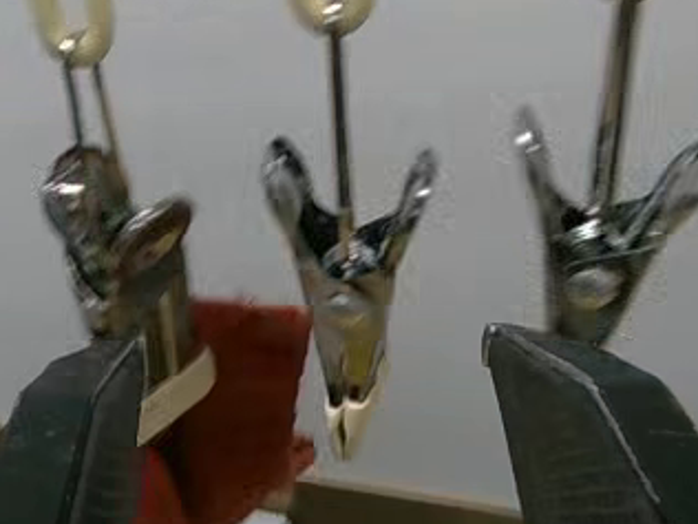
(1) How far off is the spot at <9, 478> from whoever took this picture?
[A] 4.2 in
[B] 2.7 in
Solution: B
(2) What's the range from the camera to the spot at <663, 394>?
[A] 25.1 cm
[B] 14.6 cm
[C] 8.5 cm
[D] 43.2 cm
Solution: C
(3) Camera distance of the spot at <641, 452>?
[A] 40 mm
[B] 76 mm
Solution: B
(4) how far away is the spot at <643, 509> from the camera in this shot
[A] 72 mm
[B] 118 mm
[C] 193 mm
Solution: A
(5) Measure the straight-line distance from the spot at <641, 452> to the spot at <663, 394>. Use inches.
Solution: 0.4 in
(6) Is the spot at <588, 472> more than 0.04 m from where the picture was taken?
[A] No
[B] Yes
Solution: B
